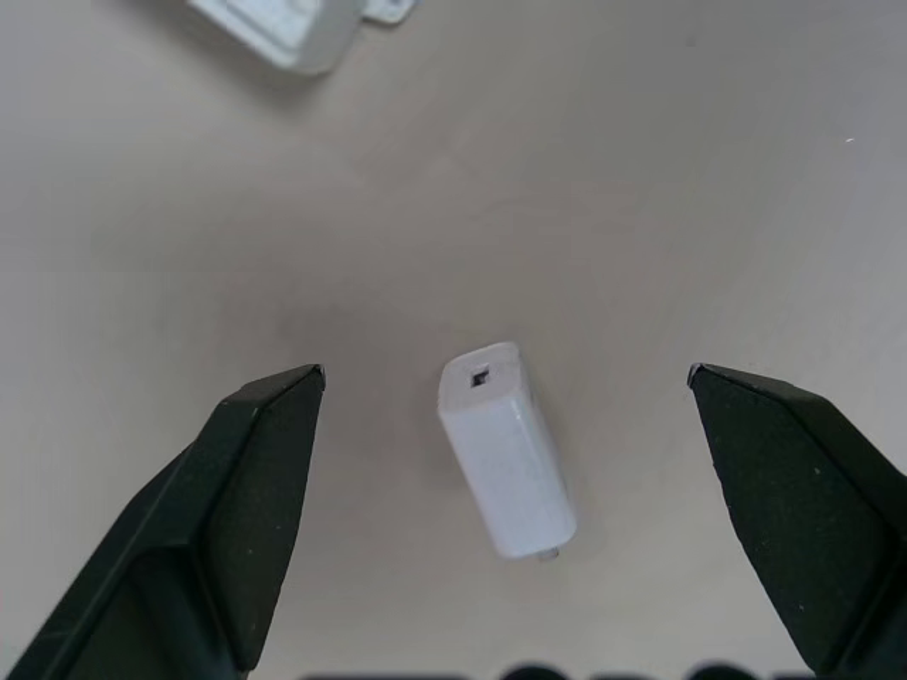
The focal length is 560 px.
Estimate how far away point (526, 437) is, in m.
0.133
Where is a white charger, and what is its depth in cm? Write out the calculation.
Pixel: (506, 451)
Opposite edges: (467, 353), (542, 555)
Size in the image = √((542 - 467)² + (555 - 353)²) = 215 px
Physical size ≈ 5.6 cm
Depth = focal length × physical size / size in the image = 560 × 5.6 / 215 = 14.6 cm
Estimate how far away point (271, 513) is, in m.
0.075
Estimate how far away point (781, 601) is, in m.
0.077
